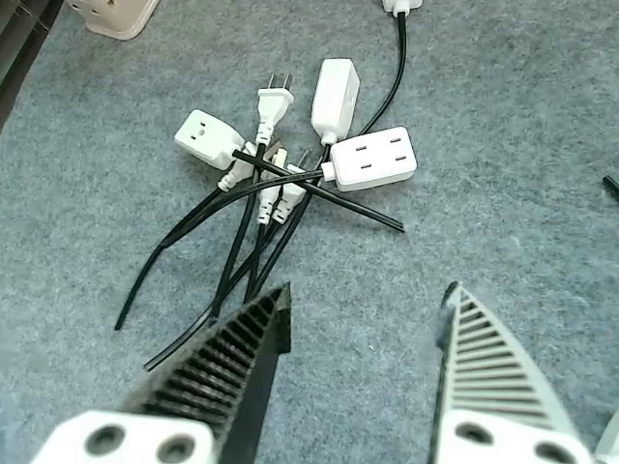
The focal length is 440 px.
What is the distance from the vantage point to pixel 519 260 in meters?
0.245

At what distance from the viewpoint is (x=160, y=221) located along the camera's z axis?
32.5cm

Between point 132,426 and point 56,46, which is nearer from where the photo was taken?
point 132,426

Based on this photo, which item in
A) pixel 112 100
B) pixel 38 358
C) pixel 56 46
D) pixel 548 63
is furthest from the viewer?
pixel 56 46

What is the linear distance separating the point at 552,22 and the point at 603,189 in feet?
0.387

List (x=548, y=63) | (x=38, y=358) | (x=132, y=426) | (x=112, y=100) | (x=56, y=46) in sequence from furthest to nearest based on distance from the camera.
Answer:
(x=56, y=46), (x=112, y=100), (x=38, y=358), (x=548, y=63), (x=132, y=426)

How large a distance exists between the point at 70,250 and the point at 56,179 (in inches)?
2.72

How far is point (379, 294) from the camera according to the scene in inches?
10.32

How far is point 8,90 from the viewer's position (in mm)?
432

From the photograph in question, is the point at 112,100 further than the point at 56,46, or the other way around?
the point at 56,46

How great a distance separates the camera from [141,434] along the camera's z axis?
0.242 feet

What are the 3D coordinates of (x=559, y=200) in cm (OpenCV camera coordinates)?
(14.2, -1.7, 24.9)

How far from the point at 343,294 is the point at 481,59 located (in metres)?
0.179

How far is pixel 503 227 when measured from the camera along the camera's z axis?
0.253 m

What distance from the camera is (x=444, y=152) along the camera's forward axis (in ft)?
0.907

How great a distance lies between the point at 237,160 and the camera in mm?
301

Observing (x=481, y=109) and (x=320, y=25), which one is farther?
(x=320, y=25)

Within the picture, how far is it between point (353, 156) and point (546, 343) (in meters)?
0.147

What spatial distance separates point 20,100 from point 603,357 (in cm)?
49.9

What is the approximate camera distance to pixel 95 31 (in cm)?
40.7

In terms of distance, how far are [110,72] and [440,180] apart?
301mm

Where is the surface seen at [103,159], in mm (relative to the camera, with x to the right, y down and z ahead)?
(-168, -58, 359)

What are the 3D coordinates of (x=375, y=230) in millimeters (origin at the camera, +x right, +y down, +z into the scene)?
(42, 0, 275)
